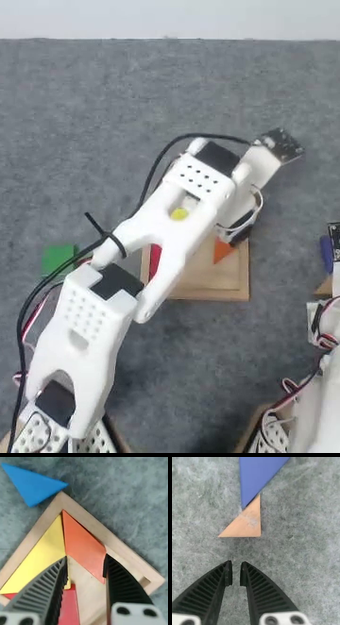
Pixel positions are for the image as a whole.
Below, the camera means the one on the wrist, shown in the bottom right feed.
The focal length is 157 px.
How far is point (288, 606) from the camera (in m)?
0.08
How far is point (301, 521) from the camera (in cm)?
14.3
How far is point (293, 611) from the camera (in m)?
0.08
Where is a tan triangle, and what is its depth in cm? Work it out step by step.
Pixel: (247, 523)
Edges: (238, 515), (260, 536)
Span in the image = √((260 − 238)² + (536 − 515)²) = 30 px
Real span ≈ 2.5 cm
Distance = focal length × real span ÷ span in the image = 157 × 2.5 ÷ 30 = 13.1 cm
